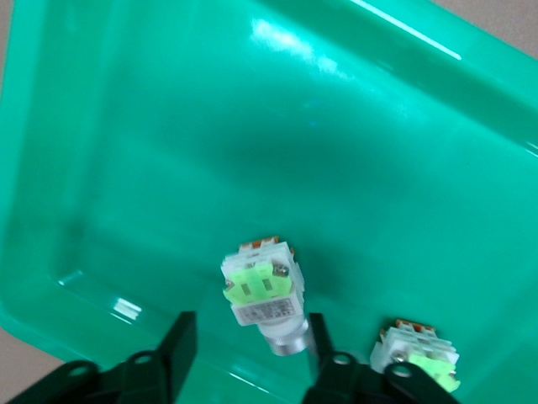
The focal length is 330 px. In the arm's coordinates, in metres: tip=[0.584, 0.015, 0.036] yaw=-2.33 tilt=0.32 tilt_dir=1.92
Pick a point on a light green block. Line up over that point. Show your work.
Light green block: at (261, 296)
Going straight down, the gripper lands at: (255, 313)
Error right in the picture ~ 0.004 m
Error up in the picture ~ 0.012 m
Picture right, in the arm's axes = (cos(yaw), sin(yaw)) = (cos(-2.33), sin(-2.33)) = (-0.688, -0.725)
Picture up, in the arm's axes = (-sin(yaw), cos(yaw)) = (0.725, -0.688)
Move = error right * picture right + error up * picture up = 0.004 * (-0.688, -0.725) + 0.012 * (0.725, -0.688) = (0.006, -0.011) m
New position = tip + move = (0.584, 0.015) + (0.006, -0.011) = (0.590, 0.004) m
Length of the move = sqrt(0.006**2 + (-0.011)**2) = 0.013 m
Lined up before the move (within 0.02 m)? 0.013 < 0.02, so yes
